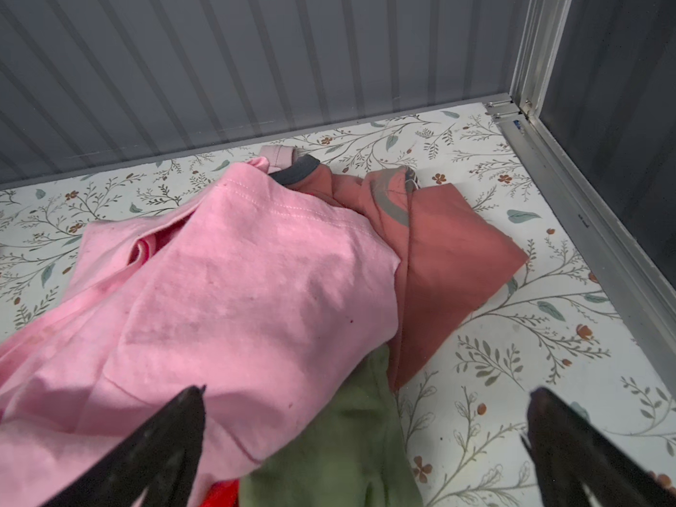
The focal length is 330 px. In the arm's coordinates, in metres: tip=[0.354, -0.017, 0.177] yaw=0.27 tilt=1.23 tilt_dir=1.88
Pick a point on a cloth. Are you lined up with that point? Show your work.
Cloth: pixel (340, 470)
Spot straight below the gripper: (386, 470)
Offset right in the image ~ -0.022 m
Offset up in the image ~ -0.002 m
Image right, in the arm's axes = (cos(yaw), sin(yaw)) = (cos(0.27), sin(0.27)) = (0.964, 0.267)
Image up, in the arm's axes = (-sin(yaw), cos(yaw)) = (-0.267, 0.964)
Move = offset right * image right + offset up * image up = -0.022 * (0.964, 0.267) + (-0.002) * (-0.267, 0.964) = (-0.021, -0.008) m
Target = tip + move = (0.354, -0.017) + (-0.021, -0.008) = (0.333, -0.025) m
Length of the move = sqrt((-0.021)**2 + (-0.008)**2) = 0.022 m
Lined up (within 0.02 m)? 0.022 >= 0.02, so no
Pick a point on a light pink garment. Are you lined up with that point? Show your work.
Light pink garment: pixel (237, 295)
Spot straight below the gripper: (386, 470)
Offset right in the image ~ -0.080 m
Offset up in the image ~ 0.072 m
Image right, in the arm's axes = (cos(yaw), sin(yaw)) = (cos(0.27), sin(0.27)) = (0.964, 0.267)
Image up, in the arm's axes = (-sin(yaw), cos(yaw)) = (-0.267, 0.964)
Move = offset right * image right + offset up * image up = -0.080 * (0.964, 0.267) + 0.072 * (-0.267, 0.964) = (-0.096, 0.048) m
Target = tip + move = (0.354, -0.017) + (-0.096, 0.048) = (0.258, 0.031) m
Length of the move = sqrt((-0.096)**2 + 0.048**2) = 0.107 m
Lined up (within 0.02 m)? 0.107 >= 0.02, so no
